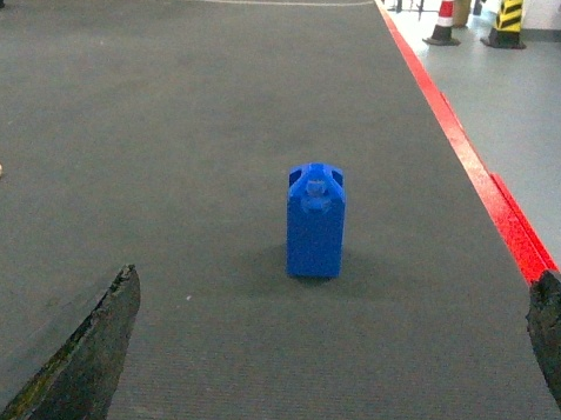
Must the end effector translate rightward to align with the red border strip located at 525,245? Yes or no? Yes
By how much should the gripper move forward to bring its tips level with the red border strip located at 525,245? In millimetres, please. No need to be exact. 262 millimeters
